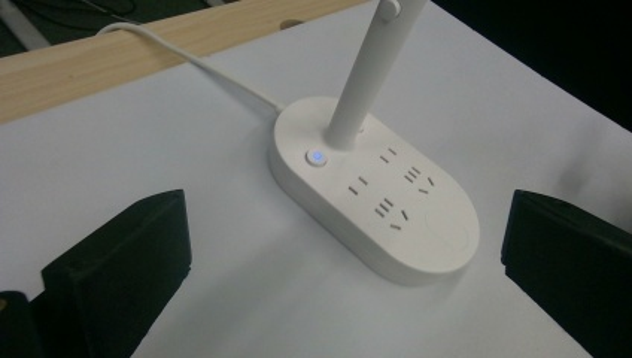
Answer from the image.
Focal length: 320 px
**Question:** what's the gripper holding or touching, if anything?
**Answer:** The gripper isn't holding anything.

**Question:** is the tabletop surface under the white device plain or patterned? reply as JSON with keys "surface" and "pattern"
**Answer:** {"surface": "white tabletop", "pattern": "plain"}

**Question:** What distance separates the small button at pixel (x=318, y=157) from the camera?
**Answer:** About 23.7 cm from the camera.

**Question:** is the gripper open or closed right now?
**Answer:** The gripper is open, with a wide gap between its two jaws.

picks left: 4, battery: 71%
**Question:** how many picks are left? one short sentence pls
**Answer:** There are 4 picks left.

